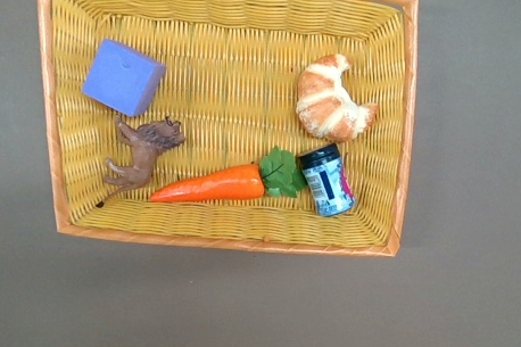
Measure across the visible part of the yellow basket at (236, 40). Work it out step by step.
Real span ≈ 39.5 cm
Opposite edges: (44, 100), (412, 125)
Apparent span = sqrt((412 - 44)^2 + (125 - 100)^2) = 369 px
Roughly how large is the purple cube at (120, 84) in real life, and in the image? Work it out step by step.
Real span ≈ 6.4 cm
Opposite edges: (110, 106), (136, 51)
Apparent span = sqrt((136 - 110)^2 + (106 - 51)^2) = 61 px
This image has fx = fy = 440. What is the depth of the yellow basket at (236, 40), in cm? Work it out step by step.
Depth = focal length * real span / apparent span = 440 * 39.5 / 369 = 47.1 cm
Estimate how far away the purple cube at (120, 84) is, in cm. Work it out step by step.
Depth = focal length * real span / apparent span = 440 * 6.4 / 61 = 46.2 cm
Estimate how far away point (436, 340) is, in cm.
59.9
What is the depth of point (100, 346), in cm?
59.6
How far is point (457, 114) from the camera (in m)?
0.539
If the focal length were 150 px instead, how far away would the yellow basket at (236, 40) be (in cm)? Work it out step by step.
Depth = focal length * real span / apparent span = 150 * 39.5 / 369 = 16.1 cm
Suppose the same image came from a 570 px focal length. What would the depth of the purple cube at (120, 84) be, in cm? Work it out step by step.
Depth = focal length * real span / apparent span = 570 * 6.4 / 61 = 59.8 cm
